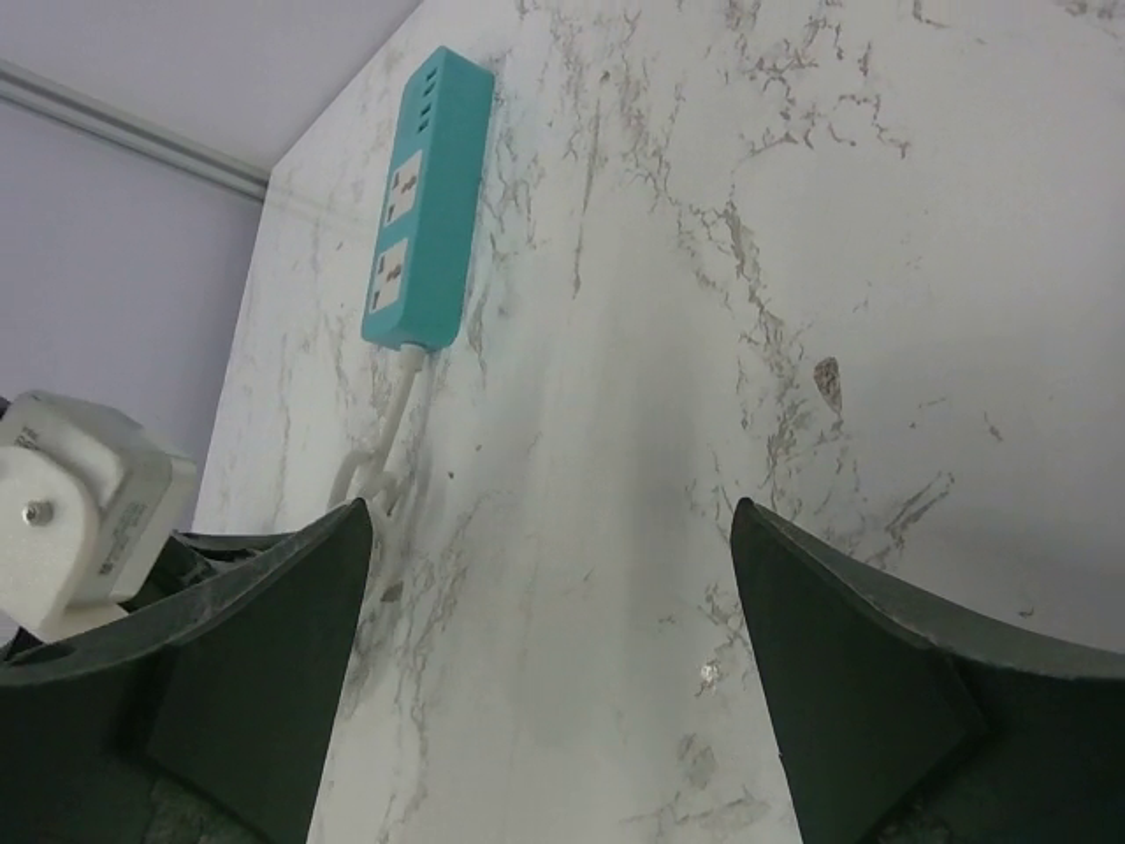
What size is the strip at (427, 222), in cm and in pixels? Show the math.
Physical size ≈ 15.0 cm
Edges: (408, 342), (456, 53)
Size in the image = √((456 − 408)² + (342 − 53)²) = 293 px
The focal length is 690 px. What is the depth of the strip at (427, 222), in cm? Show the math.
Distance from the camera = focal length × physical size ÷ size in the image = 690 × 15.0 ÷ 293 = 35.3 cm
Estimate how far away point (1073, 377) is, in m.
0.135
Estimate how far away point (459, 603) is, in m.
0.287
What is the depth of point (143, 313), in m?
0.728
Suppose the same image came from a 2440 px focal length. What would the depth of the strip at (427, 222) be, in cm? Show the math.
Distance from the camera = focal length × physical size ÷ size in the image = 2440 × 15.0 ÷ 293 = 124.9 cm
